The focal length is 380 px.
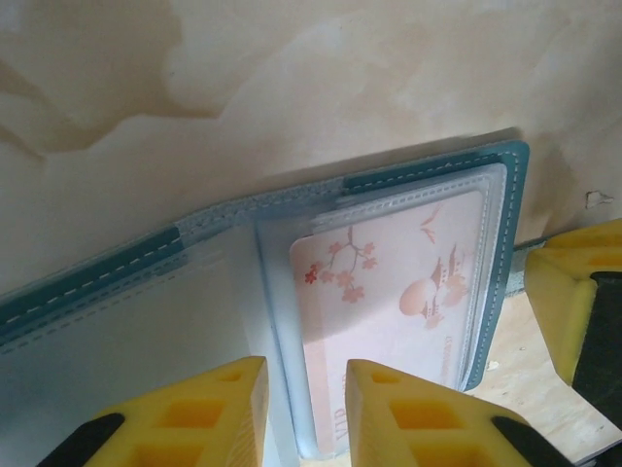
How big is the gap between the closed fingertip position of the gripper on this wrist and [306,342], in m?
0.011

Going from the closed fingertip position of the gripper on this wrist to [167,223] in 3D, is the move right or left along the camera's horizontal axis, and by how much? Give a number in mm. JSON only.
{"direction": "left", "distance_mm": 32}

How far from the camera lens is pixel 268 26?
0.249 ft

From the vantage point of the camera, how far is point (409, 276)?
0.104m

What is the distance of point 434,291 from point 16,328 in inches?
4.16

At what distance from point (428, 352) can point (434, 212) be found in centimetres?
5.1

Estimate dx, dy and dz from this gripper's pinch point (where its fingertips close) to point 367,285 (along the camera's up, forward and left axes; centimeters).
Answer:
(2.2, 0.6, -1.6)

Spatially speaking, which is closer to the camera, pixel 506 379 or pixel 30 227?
pixel 30 227

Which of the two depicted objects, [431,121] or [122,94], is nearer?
[122,94]

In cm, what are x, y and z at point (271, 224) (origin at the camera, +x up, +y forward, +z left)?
(0.3, 8.9, 0.8)

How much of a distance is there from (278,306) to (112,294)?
0.129 feet

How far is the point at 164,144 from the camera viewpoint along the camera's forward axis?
79 mm

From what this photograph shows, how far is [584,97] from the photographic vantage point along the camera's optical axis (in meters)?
0.113

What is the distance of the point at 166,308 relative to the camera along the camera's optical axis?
0.310 ft

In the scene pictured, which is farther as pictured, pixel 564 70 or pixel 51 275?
pixel 564 70

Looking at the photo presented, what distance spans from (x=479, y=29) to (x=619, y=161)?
0.082 m

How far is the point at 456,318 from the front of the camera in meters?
0.121

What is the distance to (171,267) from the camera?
90mm

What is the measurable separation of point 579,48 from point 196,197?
0.361 ft

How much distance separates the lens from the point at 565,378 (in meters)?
0.109

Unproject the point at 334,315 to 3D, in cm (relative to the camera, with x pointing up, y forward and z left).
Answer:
(-2.1, 10.1, -0.8)

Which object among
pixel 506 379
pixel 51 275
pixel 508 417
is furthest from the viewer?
pixel 506 379

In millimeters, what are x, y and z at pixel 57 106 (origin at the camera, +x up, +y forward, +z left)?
(24, 70, 46)

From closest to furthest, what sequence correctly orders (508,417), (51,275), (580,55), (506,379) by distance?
(508,417) → (51,275) → (580,55) → (506,379)

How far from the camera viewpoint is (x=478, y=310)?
127 millimetres

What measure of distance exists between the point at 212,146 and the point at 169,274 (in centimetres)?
3.2

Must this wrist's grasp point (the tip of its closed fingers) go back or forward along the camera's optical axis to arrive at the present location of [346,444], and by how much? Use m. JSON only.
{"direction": "forward", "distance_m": 0.036}
